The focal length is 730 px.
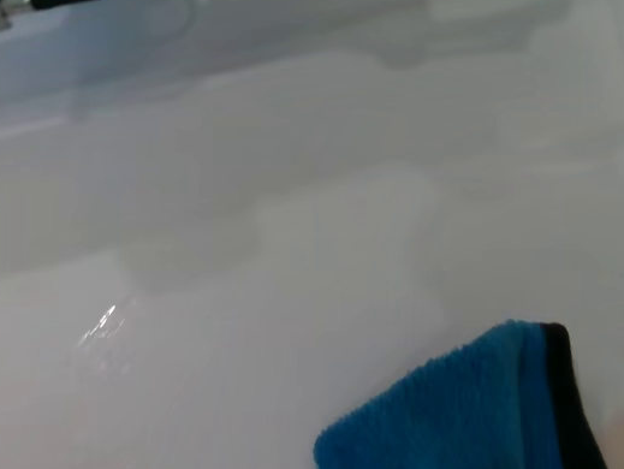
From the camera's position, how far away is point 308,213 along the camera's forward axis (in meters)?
0.263

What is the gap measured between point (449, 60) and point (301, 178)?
0.075 meters

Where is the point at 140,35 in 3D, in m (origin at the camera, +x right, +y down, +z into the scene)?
(-0.068, -0.079, 0.290)

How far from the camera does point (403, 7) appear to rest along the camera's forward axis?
11.39 inches

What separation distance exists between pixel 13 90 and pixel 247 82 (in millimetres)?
91

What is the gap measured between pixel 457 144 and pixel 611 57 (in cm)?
7.0

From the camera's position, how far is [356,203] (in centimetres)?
26.4

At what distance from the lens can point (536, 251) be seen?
0.247 m

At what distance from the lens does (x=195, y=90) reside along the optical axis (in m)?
0.282

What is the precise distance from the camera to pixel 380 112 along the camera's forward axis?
0.281 metres

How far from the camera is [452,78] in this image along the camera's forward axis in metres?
0.284

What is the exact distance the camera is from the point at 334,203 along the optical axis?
263 millimetres

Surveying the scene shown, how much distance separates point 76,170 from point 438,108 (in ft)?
0.455

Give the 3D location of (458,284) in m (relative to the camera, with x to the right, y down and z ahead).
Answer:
(0.049, 0.017, 0.243)

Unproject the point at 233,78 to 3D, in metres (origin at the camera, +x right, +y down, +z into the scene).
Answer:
(-0.030, -0.060, 0.283)

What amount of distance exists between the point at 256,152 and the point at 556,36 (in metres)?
0.124

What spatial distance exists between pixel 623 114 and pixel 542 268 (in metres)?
0.074

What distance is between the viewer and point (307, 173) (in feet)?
0.881
